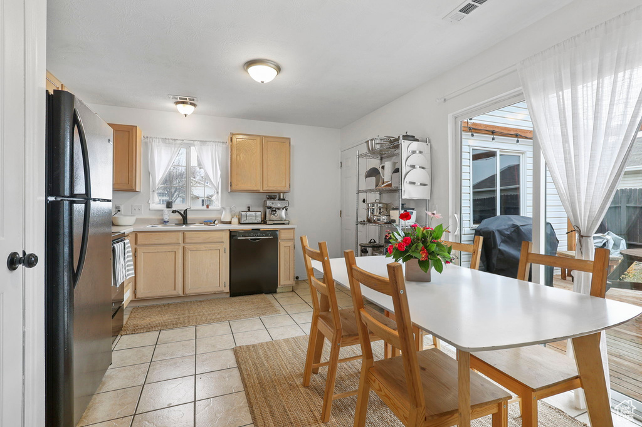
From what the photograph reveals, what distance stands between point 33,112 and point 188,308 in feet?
9.37

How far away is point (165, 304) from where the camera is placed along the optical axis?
3.86 meters

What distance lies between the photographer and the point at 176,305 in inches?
150

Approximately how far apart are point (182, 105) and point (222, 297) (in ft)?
8.25

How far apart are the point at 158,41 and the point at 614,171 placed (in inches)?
130

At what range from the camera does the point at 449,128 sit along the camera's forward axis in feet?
10.0

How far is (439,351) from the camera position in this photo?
5.03 ft

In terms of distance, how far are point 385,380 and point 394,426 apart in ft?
2.05

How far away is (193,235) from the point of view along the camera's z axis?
12.9ft

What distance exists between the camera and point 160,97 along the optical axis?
381 centimetres

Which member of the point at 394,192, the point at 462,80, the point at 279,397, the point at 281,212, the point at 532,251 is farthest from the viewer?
the point at 281,212

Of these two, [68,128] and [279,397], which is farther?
[279,397]

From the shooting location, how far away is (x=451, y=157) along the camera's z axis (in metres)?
3.07

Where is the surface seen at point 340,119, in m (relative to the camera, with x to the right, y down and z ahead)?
(0.29, -1.44, 4.79)

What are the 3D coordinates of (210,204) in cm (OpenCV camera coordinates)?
(-164, -14, 462)

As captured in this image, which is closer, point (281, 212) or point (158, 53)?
point (158, 53)

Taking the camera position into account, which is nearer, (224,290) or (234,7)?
(234,7)

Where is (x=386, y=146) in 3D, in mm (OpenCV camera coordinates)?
(743, -757, 3529)

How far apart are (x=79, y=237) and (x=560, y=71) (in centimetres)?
307

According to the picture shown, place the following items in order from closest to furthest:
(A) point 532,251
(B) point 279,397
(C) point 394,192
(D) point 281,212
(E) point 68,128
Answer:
(E) point 68,128, (B) point 279,397, (A) point 532,251, (C) point 394,192, (D) point 281,212

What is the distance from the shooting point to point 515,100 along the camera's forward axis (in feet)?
8.10

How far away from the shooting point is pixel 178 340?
2795 mm

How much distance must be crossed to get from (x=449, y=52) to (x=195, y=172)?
3.59 meters
